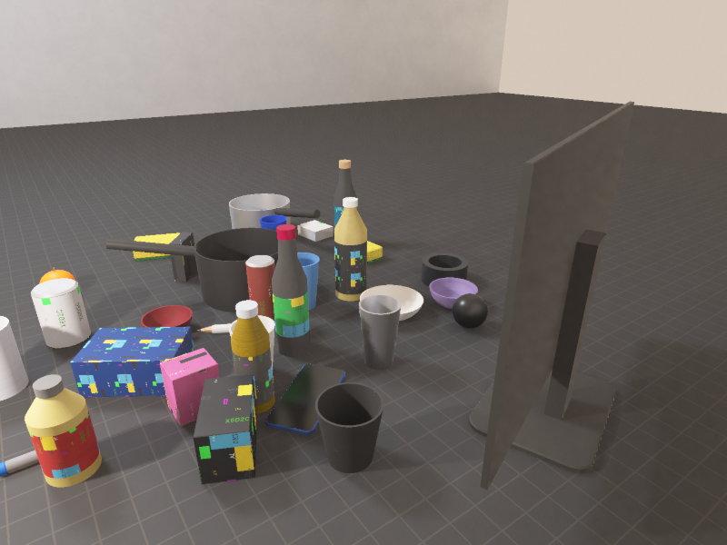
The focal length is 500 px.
For this photo, is the bottle @ (290, 297) or the box @ (187, 382) closer to the camera? the box
Estimate depth: the cup @ (379, 329). Measure in centimetres. 80.7 cm
How far does pixel (86, 421) lie from the point of view of this shot? Measure in centimetres. 62.4 cm
camera to pixel (186, 271) distance pls
Measure in centimetres. 116.0 cm
How far into the scene is pixel (148, 209), counting from the camera? Measure in centimetres. 167.3 cm
If I'm looking through this camera, how far away is pixel (315, 233)? Measure in centimetres. 139.1 cm
farther from camera: pixel (54, 301) or pixel (230, 420)? pixel (54, 301)
